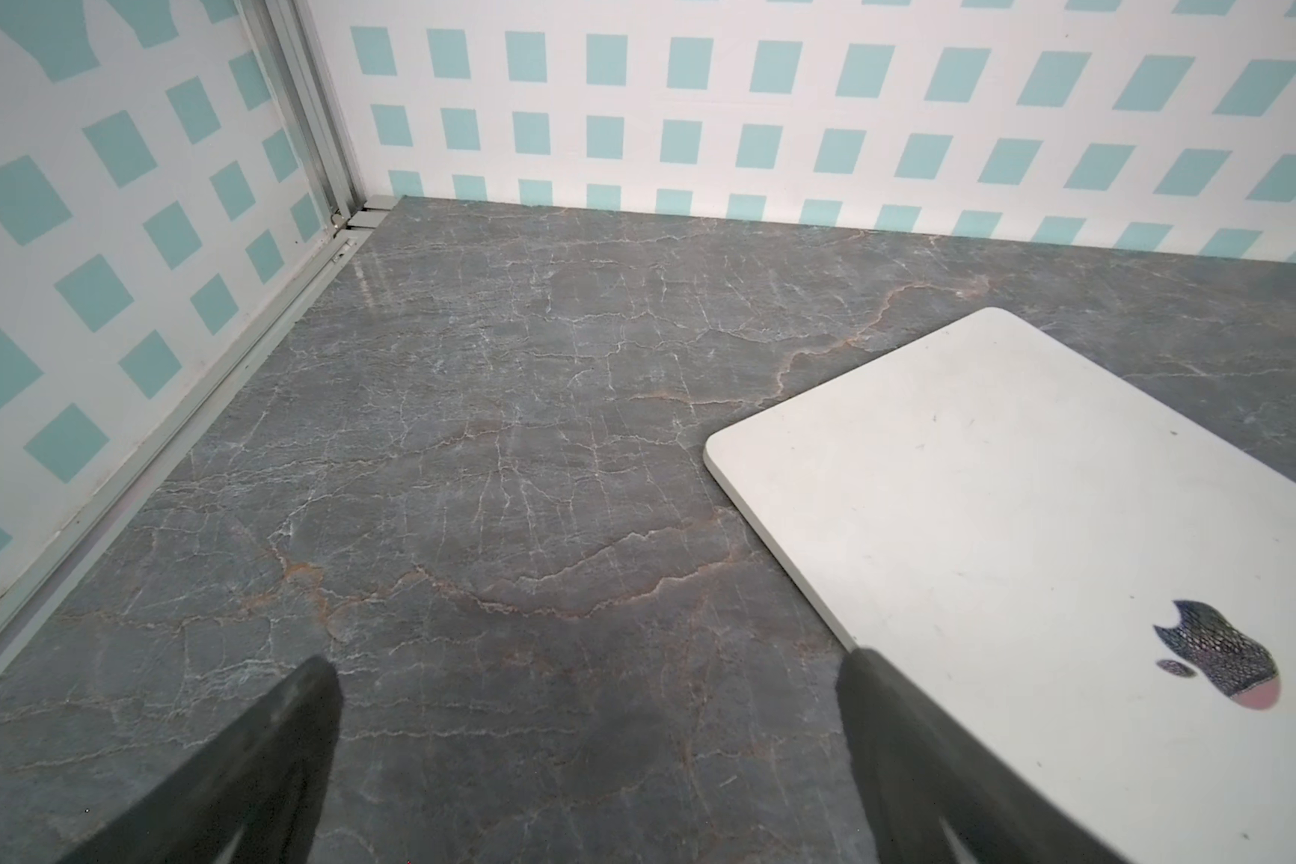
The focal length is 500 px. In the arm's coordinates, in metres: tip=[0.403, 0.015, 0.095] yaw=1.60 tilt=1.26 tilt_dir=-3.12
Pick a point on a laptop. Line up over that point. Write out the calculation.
Laptop: at (1025, 511)
Going straight down, the gripper lands at: (589, 787)
Offset right in the picture ≈ 0.184 m
Offset up in the picture ≈ 0.087 m
Picture right, in the arm's axes = (cos(yaw), sin(yaw)) = (cos(1.60), sin(1.60)) = (-0.029, 1.000)
Picture up, in the arm's axes = (-sin(yaw), cos(yaw)) = (-1.000, -0.029)
Move = offset right * picture right + offset up * picture up = 0.184 * (-0.029, 1.000) + 0.087 * (-1.000, -0.029) = (-0.092, 0.181) m
Goal = tip + move = (0.403, 0.015) + (-0.092, 0.181) = (0.311, 0.196) m
Length of the move = sqrt((-0.092)^2 + 0.181^2) = 0.203 m
Lined up before the move (within 0.02 m)? 0.203 >= 0.02, so no
